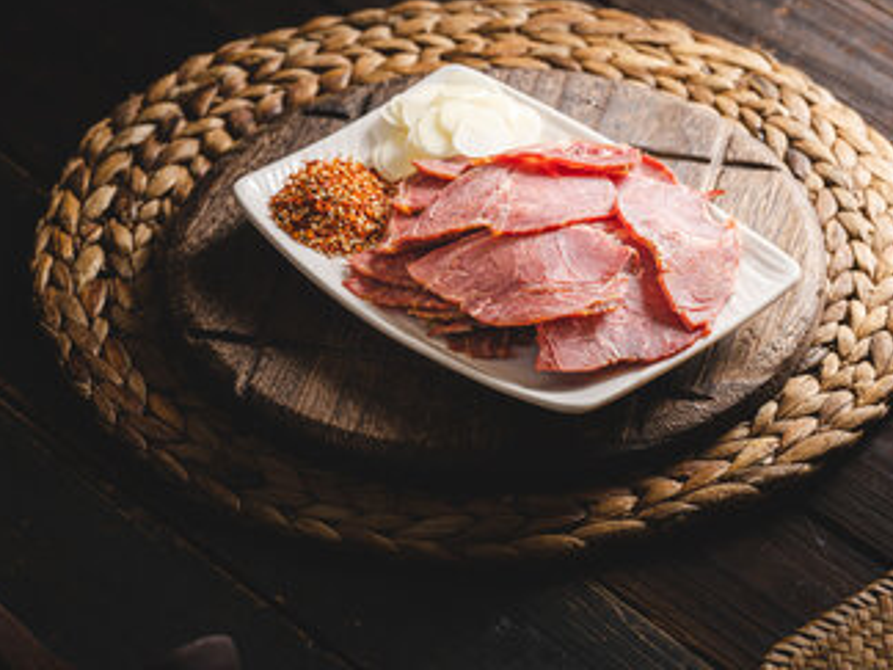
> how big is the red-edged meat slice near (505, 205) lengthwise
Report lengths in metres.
0.099 m
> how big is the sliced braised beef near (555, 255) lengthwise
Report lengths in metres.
0.164 m
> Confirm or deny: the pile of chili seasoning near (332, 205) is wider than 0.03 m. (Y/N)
Y
